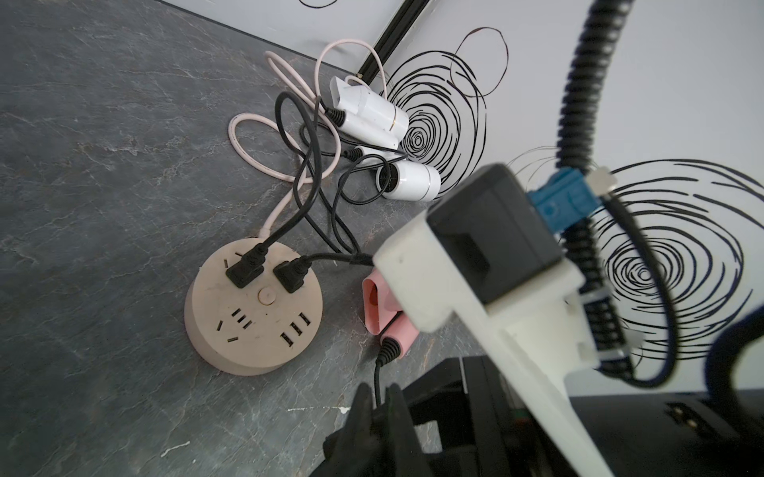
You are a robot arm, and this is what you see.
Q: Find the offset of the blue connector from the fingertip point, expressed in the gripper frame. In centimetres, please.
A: right 5.4, up 6.3, forward 1.1
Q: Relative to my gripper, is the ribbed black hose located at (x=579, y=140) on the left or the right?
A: right
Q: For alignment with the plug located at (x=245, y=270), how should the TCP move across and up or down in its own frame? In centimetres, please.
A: left 10.8, down 2.9
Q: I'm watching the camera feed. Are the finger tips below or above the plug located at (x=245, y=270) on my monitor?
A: below
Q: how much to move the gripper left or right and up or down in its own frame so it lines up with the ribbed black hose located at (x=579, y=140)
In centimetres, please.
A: right 5.9, up 7.8
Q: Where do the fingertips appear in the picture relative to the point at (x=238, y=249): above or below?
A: below
